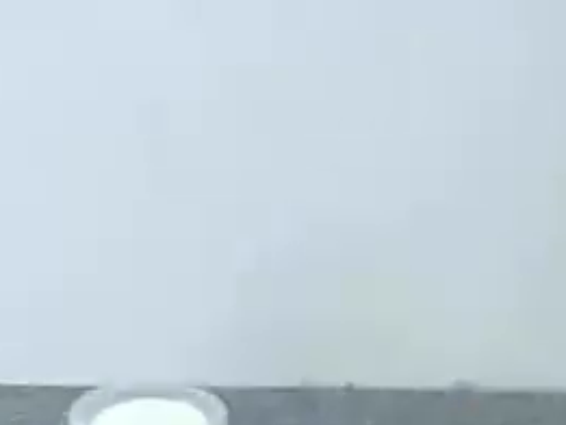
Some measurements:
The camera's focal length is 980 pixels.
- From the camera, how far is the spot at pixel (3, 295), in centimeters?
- 53.0 centimeters.
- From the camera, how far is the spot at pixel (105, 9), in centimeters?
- 46.0 centimeters.
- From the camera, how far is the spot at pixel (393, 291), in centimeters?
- 54.8 centimeters.
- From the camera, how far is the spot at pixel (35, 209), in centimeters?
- 50.6 centimeters.
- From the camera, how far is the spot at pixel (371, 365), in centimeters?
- 57.2 centimeters.
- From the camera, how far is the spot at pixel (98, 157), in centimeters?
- 49.5 centimeters.
